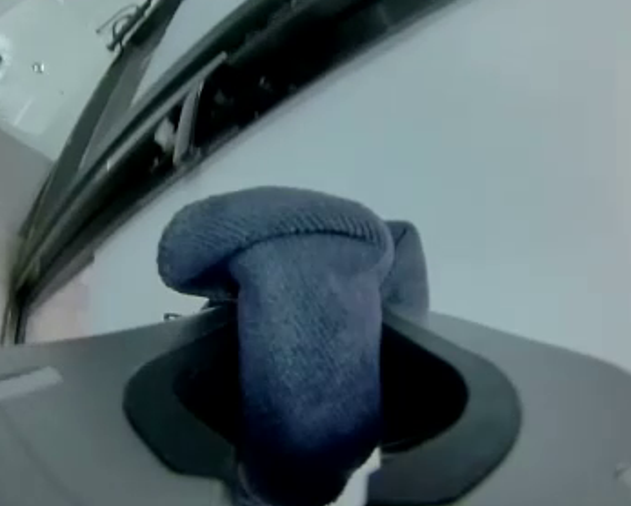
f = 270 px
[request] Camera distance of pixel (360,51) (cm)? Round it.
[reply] approx. 20 centimeters
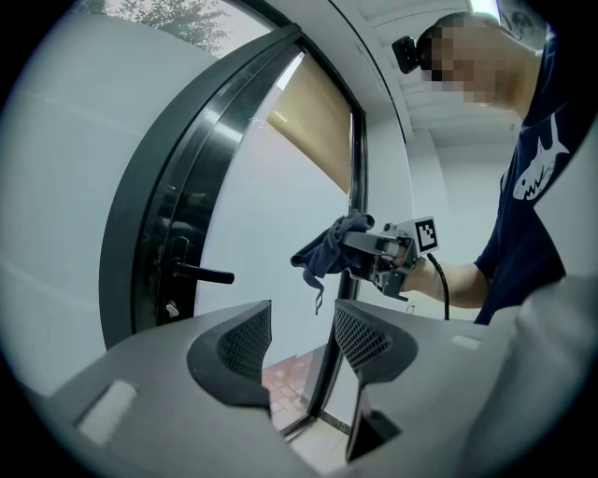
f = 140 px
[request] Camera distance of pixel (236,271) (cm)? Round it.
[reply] approx. 34 centimeters
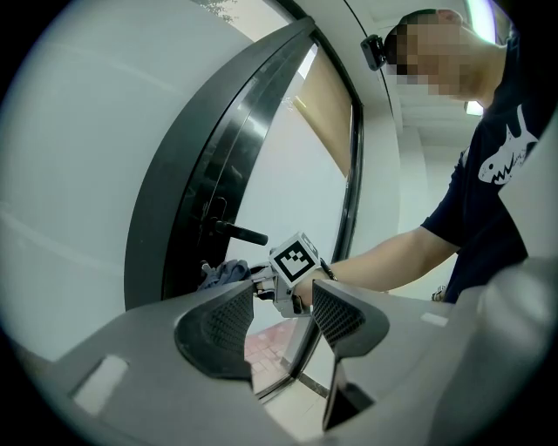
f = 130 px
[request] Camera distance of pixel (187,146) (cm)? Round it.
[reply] approx. 16 centimeters
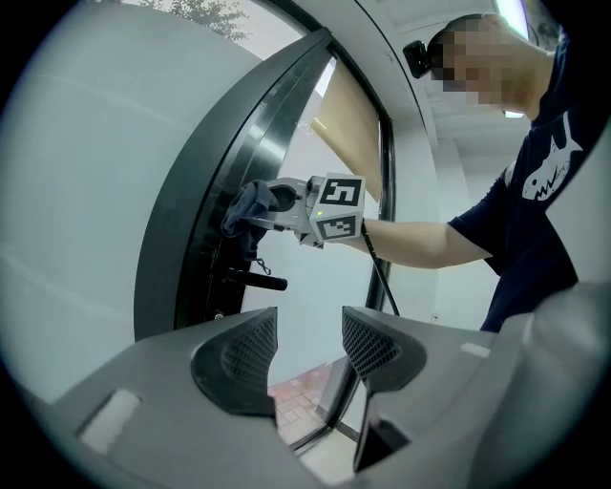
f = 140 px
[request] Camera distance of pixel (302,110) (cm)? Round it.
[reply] approx. 36 centimeters
